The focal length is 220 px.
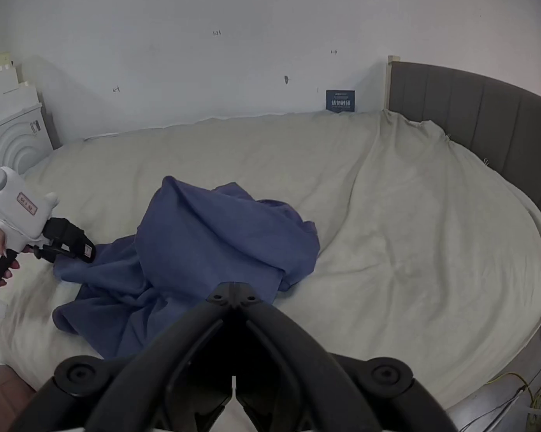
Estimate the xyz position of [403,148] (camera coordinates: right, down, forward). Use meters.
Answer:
(0.424, -0.194, 0.598)

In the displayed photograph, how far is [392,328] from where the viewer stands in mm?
231

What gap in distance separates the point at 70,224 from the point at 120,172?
1.186ft

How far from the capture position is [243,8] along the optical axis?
0.756 meters

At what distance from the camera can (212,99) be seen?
1036mm

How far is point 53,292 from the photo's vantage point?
0.230m

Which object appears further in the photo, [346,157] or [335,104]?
[335,104]

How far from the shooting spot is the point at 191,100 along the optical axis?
1.023 meters

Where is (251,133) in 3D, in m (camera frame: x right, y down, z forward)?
(-0.067, -0.306, 0.773)

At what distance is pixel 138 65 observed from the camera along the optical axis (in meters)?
0.853

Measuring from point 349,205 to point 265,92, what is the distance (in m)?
0.910

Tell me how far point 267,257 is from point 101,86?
1409 mm

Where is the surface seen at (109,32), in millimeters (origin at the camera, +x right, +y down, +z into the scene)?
(-861, -1005, 690)

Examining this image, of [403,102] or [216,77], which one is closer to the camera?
[403,102]

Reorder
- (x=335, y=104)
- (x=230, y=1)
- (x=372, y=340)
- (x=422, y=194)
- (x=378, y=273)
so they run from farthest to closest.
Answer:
(x=335, y=104), (x=230, y=1), (x=422, y=194), (x=378, y=273), (x=372, y=340)

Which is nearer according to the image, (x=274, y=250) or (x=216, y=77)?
(x=274, y=250)

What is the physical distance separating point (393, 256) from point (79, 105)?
1.686m

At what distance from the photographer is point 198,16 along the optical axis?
29.55 inches

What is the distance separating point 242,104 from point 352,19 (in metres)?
0.805

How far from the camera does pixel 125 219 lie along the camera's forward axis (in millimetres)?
383

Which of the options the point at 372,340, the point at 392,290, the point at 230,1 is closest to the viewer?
the point at 372,340

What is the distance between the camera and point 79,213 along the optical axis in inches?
15.51

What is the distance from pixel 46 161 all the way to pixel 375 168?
142.2cm
